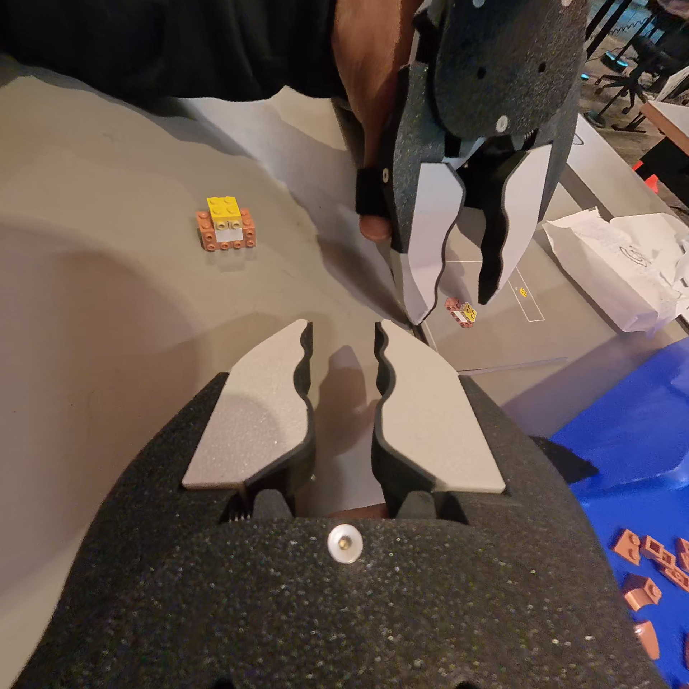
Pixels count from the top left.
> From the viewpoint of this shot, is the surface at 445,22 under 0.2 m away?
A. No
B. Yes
B
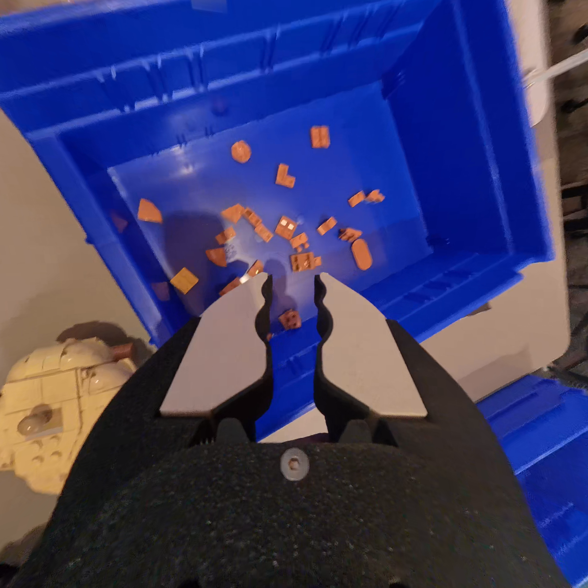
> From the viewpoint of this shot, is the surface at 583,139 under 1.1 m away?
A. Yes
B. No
B
